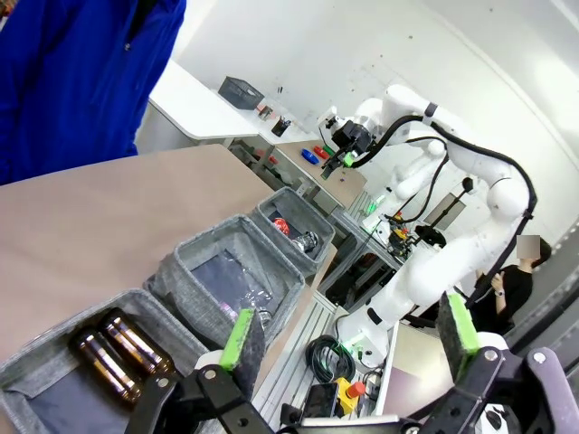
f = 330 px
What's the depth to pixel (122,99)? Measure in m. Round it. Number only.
0.64
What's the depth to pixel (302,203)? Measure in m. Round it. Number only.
1.07
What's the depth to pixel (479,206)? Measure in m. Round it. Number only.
2.84
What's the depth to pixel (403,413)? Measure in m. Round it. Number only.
0.80
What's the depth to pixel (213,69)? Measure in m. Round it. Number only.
2.20
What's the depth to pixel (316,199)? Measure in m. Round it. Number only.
2.20
